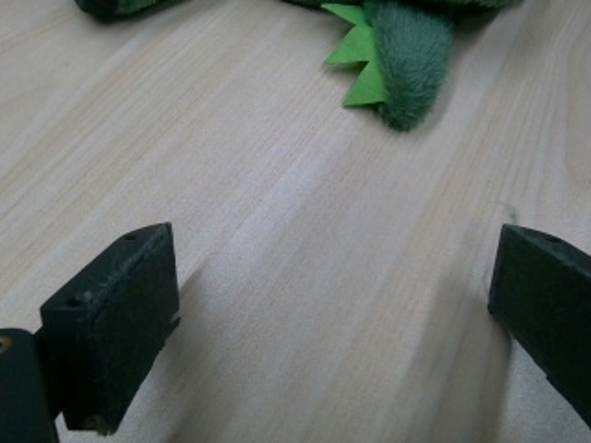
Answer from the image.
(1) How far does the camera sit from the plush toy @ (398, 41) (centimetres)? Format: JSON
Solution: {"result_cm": 12.7}
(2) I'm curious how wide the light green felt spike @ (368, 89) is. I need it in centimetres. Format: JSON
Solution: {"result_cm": 1.0}
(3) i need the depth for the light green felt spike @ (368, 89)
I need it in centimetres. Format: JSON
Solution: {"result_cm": 13.0}
